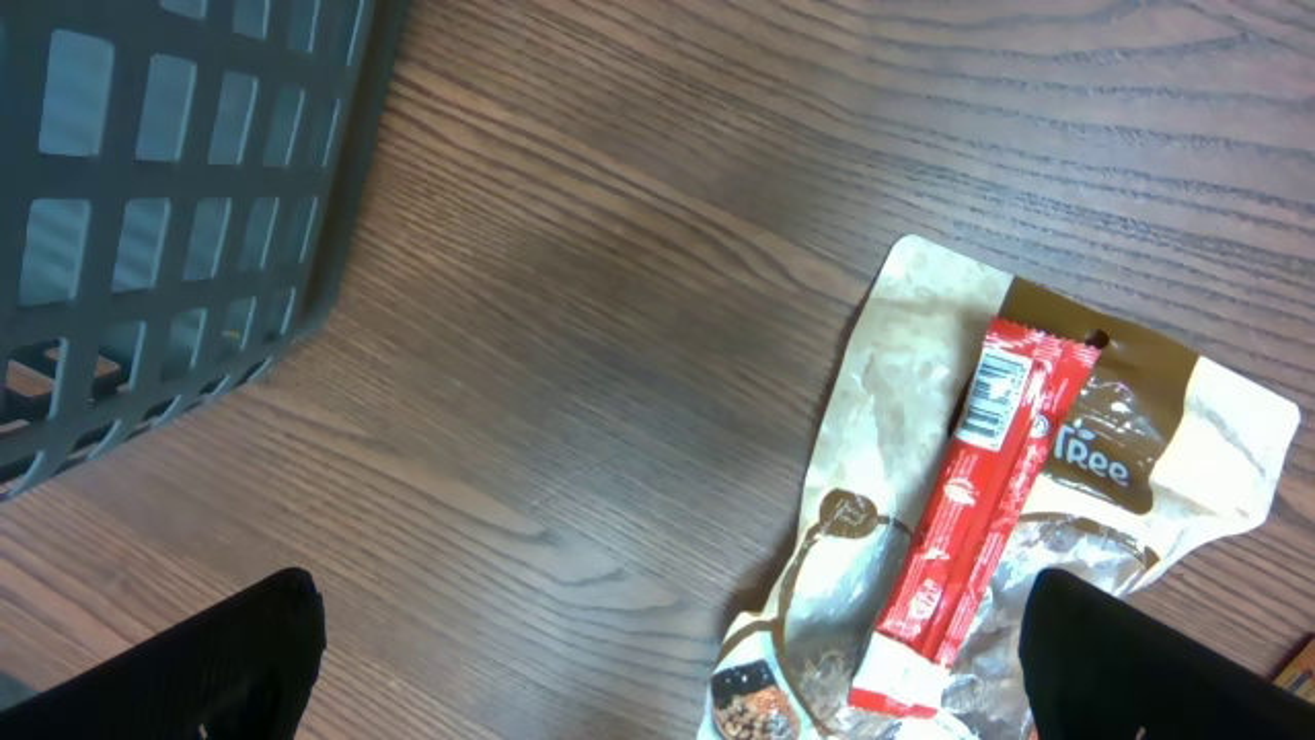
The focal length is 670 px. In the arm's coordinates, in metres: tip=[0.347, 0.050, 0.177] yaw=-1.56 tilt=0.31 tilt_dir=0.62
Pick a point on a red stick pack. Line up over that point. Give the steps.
Red stick pack: pixel (1034, 366)
Going straight down, the gripper lands at: (740, 367)
Gap right in the image ≈ 0.097 m
Gap up in the image ≈ 0.012 m
Image right, in the arm's axes = (cos(yaw), sin(yaw)) = (cos(-1.56), sin(-1.56)) = (0.011, -1.000)
Image up, in the arm's axes = (-sin(yaw), cos(yaw)) = (1.000, 0.011)
Move = gap right × image right + gap up × image up = 0.097 × (0.011, -1.000) + 0.012 × (1.000, 0.011) = (0.013, -0.097) m
Goal = tip + move = (0.347, 0.050) + (0.013, -0.097) = (0.360, -0.047) m
Distance to move = √(0.013² + (-0.097)²) = 0.098 m
Lined up already (within 0.02 m)? 0.098 ≥ 0.02, so no
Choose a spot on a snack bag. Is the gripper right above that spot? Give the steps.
Snack bag: pixel (1157, 479)
Going straight down, the gripper lands at: (740, 367)
Gap right in the image ≈ 0.146 m
Gap up in the image ≈ -0.029 m
Image right, in the arm's axes = (cos(yaw), sin(yaw)) = (cos(-1.56), sin(-1.56)) = (0.011, -1.000)
Image up, in the arm's axes = (-sin(yaw), cos(yaw)) = (1.000, 0.011)
Move = gap right × image right + gap up × image up = 0.146 × (0.011, -1.000) + (-0.029) × (1.000, 0.011) = (-0.027, -0.146) m
Goal = tip + move = (0.347, 0.050) + (-0.027, -0.146) = (0.320, -0.096) m
Distance to move = √((-0.027)² + (-0.146)²) = 0.148 m
Lined up (within 0.02 m)? 0.148 ≥ 0.02, so no
